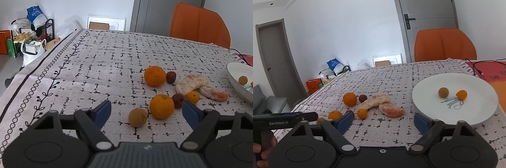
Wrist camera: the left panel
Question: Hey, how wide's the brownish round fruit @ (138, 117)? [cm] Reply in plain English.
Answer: Width-wise, the brownish round fruit @ (138, 117) comes in at 2.6cm.

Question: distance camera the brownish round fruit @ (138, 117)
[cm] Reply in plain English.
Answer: The distance between the lens and the brownish round fruit @ (138, 117) is 19.1cm.

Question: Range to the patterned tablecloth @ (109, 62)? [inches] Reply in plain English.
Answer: The patterned tablecloth @ (109, 62) appears at a camera distance of 13.1in.

